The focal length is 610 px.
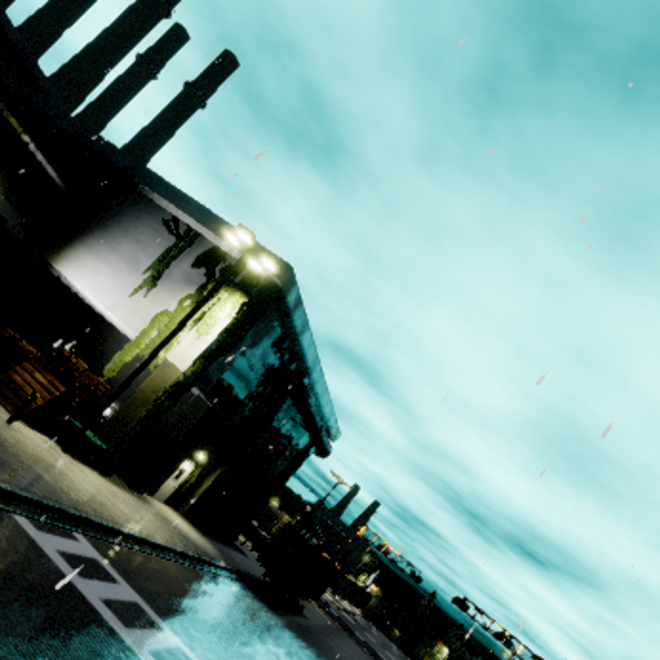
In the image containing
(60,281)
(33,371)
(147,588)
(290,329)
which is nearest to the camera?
(147,588)

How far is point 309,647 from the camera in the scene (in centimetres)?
2653

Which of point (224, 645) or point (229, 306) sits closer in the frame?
point (224, 645)

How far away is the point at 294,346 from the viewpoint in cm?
2966

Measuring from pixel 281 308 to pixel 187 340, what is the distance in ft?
15.3

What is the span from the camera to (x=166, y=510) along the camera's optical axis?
27.7 meters

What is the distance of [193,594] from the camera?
57.1 feet

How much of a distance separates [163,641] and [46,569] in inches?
118

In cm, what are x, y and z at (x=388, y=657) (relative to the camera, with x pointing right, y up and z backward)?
(688, -3995, -7014)

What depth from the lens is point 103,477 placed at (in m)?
21.7

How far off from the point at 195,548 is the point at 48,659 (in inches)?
692

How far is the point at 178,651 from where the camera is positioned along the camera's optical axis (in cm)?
1155

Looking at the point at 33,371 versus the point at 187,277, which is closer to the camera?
the point at 33,371

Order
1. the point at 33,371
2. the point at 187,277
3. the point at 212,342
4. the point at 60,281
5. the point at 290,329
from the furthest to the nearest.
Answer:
the point at 60,281, the point at 290,329, the point at 187,277, the point at 212,342, the point at 33,371

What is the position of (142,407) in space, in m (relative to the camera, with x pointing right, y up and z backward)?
(-7.16, -2.98, -22.19)

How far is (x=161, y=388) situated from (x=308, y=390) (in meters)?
10.3

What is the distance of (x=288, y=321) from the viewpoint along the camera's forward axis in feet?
88.6

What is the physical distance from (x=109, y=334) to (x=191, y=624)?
59.1 feet

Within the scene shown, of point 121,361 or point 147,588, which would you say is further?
point 121,361

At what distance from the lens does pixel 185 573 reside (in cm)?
1937

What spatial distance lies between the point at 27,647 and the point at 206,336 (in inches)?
656

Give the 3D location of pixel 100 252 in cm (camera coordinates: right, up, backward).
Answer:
(-1005, 318, -2625)

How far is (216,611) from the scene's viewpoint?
58.4ft
